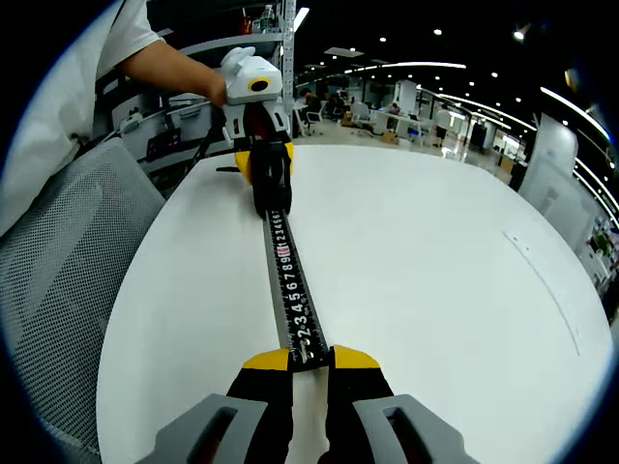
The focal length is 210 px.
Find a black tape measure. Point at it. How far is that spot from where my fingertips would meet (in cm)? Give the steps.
Where the fingertips would meet: at (318, 338), depth ≈ 12.5 cm
Black tape measure: at (300, 329), depth ≈ 12.2 cm
Forward = object depth − fingertip depth = 12.2 − 12.5 = -0.3 cm
Right of the fingertips ≈ -1.2 cm
Down from the fingertips ≈ -0.9 cm
Total distance = √(forward² + right² + down²) = √((-0.3)² + (-1.2)² + (-0.9)²) = 1.5 cm
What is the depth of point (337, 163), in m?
0.419
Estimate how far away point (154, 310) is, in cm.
13.1
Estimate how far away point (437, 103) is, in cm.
384.9
